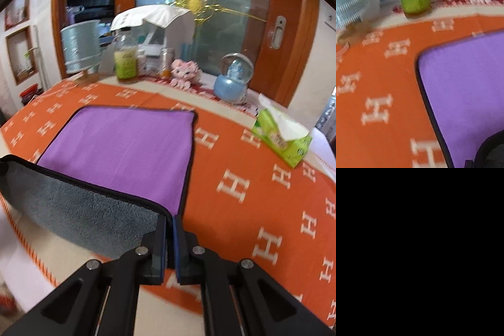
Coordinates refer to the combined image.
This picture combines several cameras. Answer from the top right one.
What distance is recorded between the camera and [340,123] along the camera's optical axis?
0.906 ft

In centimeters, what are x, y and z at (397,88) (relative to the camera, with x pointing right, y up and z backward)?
(-3.7, -0.7, -29.0)

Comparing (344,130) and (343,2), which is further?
(343,2)

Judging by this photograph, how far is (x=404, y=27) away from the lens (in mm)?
432

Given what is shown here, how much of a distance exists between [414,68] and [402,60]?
0.038 meters

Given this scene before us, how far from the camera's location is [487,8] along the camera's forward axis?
1.413ft

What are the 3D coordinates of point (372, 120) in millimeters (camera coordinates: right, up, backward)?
(-73, -51, -261)

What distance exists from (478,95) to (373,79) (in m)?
0.189

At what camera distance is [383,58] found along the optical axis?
0.361m

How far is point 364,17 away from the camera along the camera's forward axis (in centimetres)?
50.0

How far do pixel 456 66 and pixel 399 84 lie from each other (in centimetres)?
9.5

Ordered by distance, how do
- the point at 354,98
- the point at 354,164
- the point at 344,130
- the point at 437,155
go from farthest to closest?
the point at 354,98 → the point at 344,130 → the point at 354,164 → the point at 437,155

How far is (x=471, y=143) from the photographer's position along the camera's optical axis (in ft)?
0.635

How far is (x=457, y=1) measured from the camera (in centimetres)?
49.0

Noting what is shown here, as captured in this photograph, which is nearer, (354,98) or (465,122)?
(465,122)

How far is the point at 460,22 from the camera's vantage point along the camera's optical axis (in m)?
0.396

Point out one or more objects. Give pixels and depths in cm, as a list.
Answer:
- tabletop (358, 133): 25.3 cm

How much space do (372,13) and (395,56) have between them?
0.802 feet
